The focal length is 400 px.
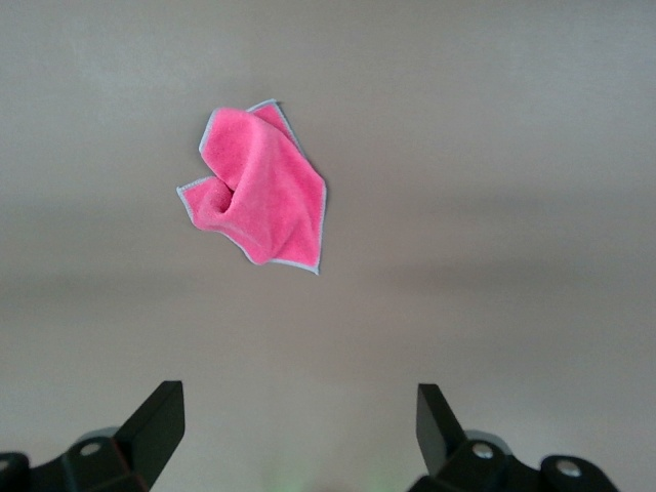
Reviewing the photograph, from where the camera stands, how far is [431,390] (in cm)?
13.8

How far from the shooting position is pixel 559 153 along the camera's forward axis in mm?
477

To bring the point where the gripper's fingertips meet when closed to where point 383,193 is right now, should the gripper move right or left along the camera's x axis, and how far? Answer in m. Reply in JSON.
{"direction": "right", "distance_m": 0.077}

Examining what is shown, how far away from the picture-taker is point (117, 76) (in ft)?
1.485

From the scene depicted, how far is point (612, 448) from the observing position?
614 millimetres

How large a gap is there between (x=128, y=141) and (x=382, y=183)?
312 mm

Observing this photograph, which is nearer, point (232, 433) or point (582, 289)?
point (582, 289)

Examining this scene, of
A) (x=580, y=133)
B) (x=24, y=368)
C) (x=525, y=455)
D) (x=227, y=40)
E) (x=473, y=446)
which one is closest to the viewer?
(x=473, y=446)

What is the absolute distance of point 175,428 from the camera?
14.2 cm

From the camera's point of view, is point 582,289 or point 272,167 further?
point 582,289

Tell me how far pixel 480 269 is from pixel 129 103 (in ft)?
1.577

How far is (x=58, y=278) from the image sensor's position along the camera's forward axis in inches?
20.88

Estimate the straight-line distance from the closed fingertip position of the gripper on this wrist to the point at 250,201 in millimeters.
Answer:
308

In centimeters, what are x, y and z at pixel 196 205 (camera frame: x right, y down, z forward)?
(-16.8, -5.3, 49.6)

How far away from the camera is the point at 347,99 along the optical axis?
1.510ft

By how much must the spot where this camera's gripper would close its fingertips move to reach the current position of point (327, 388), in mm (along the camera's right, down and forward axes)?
(6, 148, 418)

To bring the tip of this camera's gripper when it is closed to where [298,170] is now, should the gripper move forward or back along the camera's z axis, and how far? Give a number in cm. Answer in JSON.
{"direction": "forward", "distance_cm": 31.2}

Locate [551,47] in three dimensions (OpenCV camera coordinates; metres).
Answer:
(0.249, -0.225, 0.442)

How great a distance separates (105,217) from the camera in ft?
1.654

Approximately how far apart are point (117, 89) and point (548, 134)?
51.2cm

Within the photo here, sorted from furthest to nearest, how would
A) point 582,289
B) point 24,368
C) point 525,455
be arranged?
point 525,455 → point 24,368 → point 582,289

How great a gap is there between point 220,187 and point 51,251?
0.828ft

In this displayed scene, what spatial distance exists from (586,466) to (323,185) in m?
0.416

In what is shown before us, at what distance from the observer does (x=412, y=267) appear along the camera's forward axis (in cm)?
52.3

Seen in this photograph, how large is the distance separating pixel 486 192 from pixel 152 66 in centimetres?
42.3

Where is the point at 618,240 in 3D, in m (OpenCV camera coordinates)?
(0.374, -0.009, 0.510)

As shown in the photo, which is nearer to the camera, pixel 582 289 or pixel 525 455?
pixel 582 289
